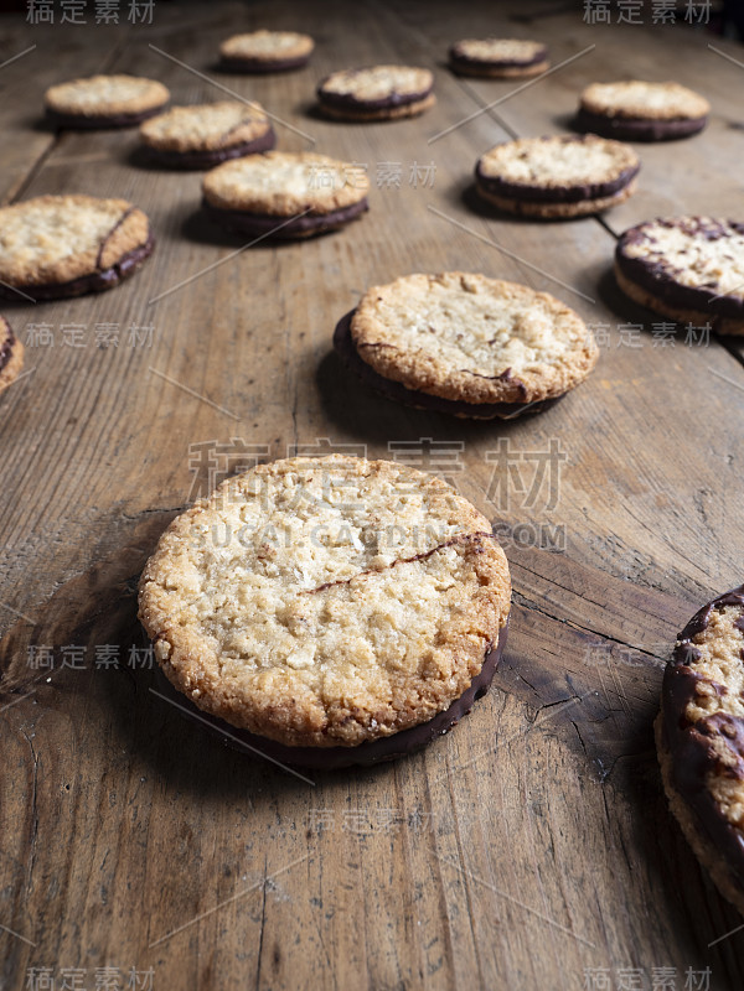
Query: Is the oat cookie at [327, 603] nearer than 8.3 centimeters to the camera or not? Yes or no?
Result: no
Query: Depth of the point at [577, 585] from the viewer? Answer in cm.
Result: 20.7 centimeters
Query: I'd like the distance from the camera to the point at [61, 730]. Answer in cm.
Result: 18.5 centimeters
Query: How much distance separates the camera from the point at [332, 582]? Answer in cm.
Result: 19.0 centimeters
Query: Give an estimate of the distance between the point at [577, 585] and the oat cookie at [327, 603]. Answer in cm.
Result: 5.2 centimeters
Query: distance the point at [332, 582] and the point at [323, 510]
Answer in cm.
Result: 2.0 centimeters
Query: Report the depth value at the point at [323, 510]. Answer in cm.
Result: 20.5 centimeters
